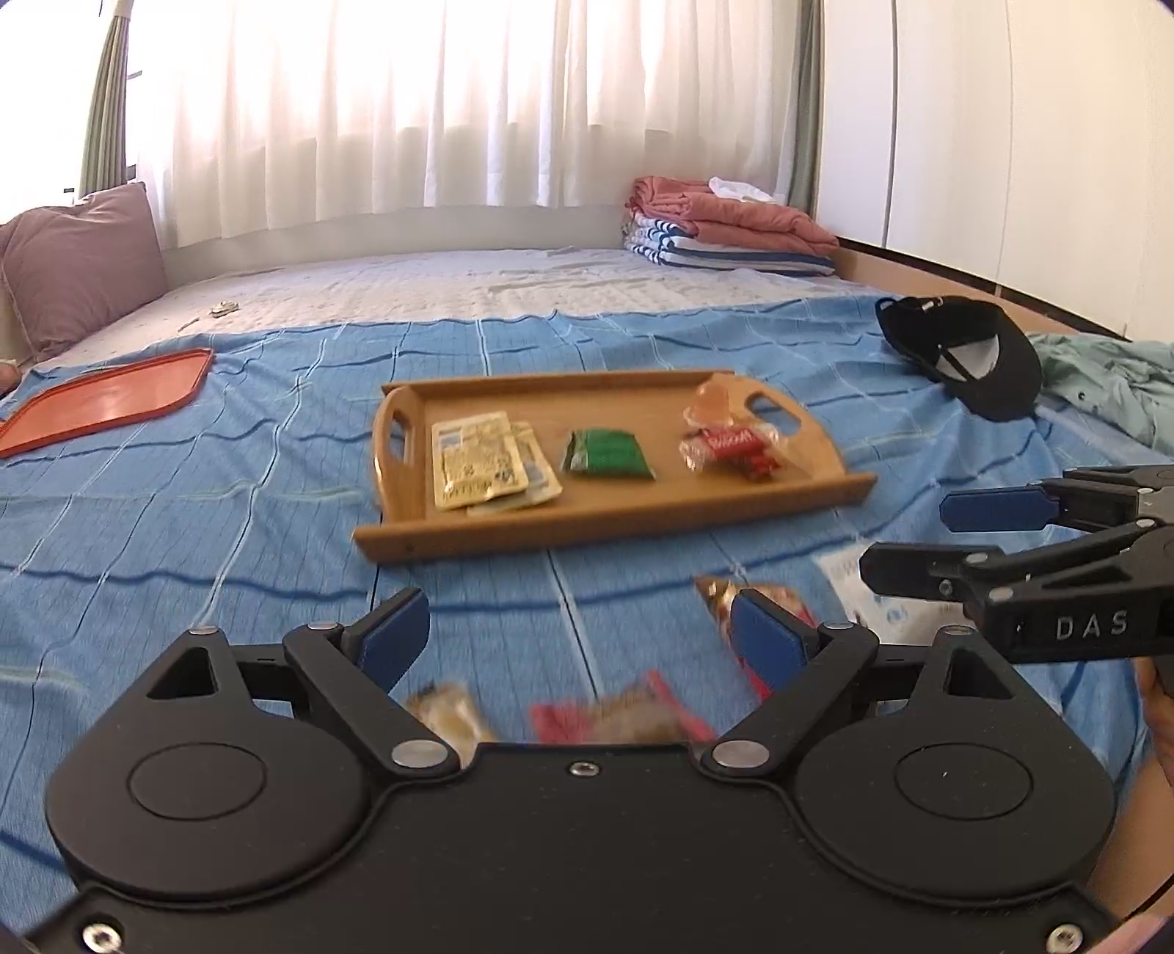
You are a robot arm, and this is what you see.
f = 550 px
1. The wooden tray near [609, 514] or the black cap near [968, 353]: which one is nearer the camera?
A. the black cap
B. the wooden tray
B
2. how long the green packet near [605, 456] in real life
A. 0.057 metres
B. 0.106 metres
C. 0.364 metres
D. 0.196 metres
A
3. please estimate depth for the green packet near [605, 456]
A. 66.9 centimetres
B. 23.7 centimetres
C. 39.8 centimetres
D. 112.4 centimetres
C
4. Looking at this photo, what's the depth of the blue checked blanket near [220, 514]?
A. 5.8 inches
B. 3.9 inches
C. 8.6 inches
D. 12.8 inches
D
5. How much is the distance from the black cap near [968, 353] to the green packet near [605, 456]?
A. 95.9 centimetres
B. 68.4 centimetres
B
